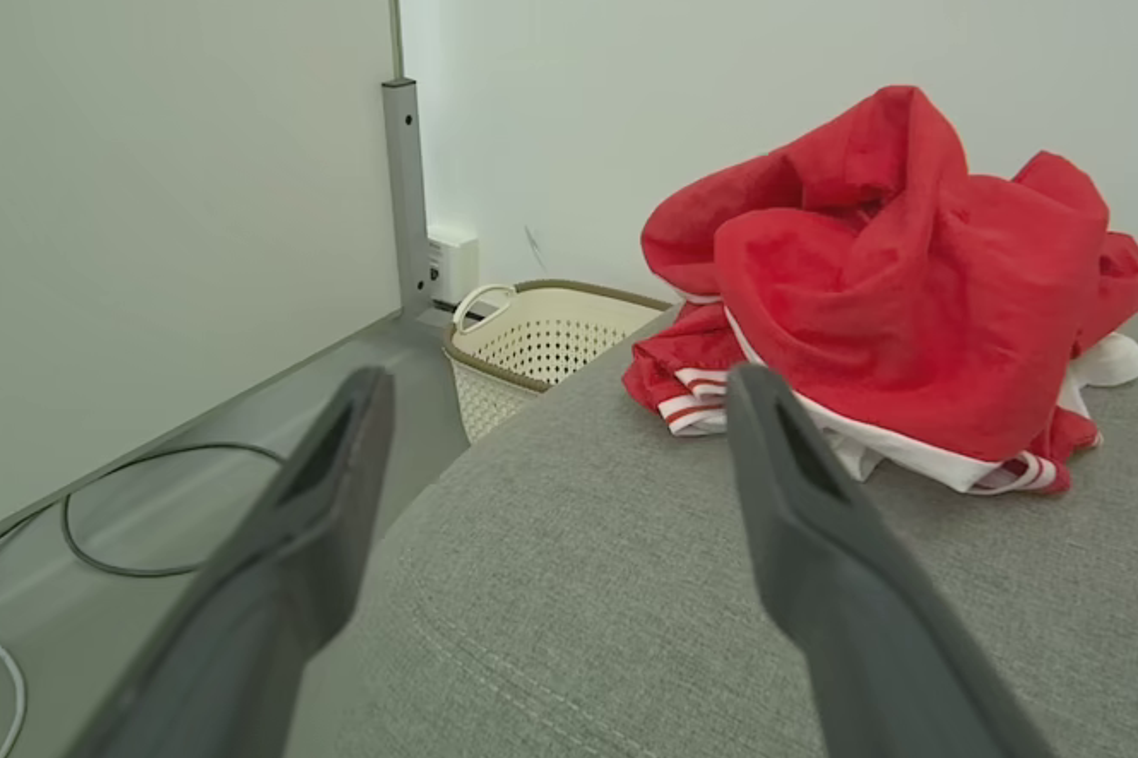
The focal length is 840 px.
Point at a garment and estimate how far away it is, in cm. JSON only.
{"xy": [926, 284], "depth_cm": 27.4}
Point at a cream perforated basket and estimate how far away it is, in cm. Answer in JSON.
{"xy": [560, 305], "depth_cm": 98.2}
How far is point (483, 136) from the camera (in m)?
1.02
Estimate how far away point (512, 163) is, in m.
1.00
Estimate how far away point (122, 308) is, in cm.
75.9
